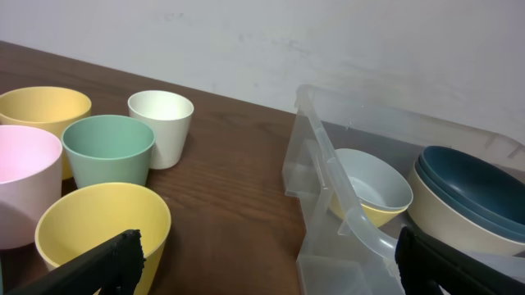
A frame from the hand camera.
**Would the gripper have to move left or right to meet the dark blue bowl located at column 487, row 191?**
Right

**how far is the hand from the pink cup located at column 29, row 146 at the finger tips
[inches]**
Around 9.8 in

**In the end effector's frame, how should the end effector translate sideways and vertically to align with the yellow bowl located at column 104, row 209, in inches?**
Left by 4.8 in, down by 2.4 in

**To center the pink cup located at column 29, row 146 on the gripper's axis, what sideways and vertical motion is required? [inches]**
Left by 8.1 in, down by 1.1 in

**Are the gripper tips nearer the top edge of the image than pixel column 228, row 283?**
Yes

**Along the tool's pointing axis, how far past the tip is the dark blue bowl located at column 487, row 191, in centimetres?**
Around 25.2 cm

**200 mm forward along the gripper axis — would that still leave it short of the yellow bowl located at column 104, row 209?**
No

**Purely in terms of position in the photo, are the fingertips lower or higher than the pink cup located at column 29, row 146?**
Lower

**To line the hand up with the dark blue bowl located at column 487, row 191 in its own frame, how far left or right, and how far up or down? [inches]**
Right by 13.0 in, down by 6.2 in

